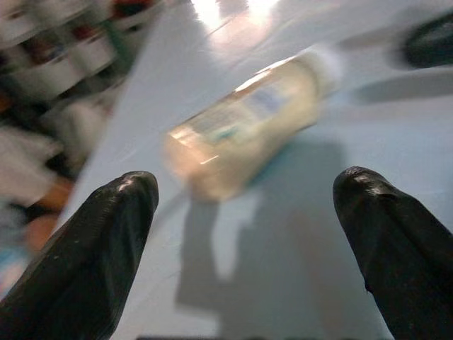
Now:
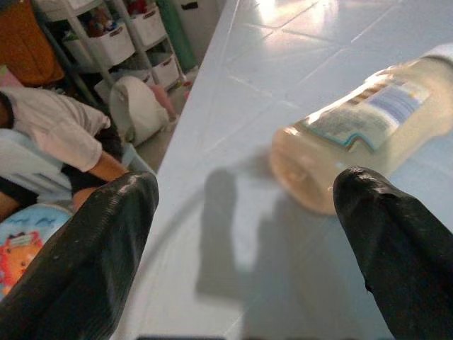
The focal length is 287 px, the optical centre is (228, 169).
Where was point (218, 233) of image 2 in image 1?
hidden
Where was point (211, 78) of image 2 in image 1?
[133, 97]
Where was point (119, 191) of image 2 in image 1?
on the gripper
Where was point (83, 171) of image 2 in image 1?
[33, 201]
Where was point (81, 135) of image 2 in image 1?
[27, 165]
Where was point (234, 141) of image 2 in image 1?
[147, 150]
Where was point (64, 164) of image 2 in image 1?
[11, 197]
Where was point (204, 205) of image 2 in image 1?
hidden
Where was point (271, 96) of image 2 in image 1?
[182, 107]
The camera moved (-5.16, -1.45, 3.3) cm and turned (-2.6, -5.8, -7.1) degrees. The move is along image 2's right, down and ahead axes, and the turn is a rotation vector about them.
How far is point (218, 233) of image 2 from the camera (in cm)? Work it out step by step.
In image 1: hidden, so can't triangulate
Depth by eye ≈ 18.6 cm
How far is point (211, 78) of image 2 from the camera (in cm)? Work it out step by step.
In image 1: (133, 97)
Lens distortion: small
Corrected for the turn = (133, 97) rotated by (2.6, 5.8, 7.1) degrees = (173, 76)
Shift in x = 173 − 211 = -38 px
Pixels from centre = 173 − 228 = -55 px
Depth = (focal length × move right − pixels from centre × move ahead) ÷ shift = (287 × (-5.16) − (-55) × 3.3) ÷ (-38) = (-1480.92 − (-181.5)) ÷ (-38) = -1299.42 ÷ (-38) = 34.2 cm
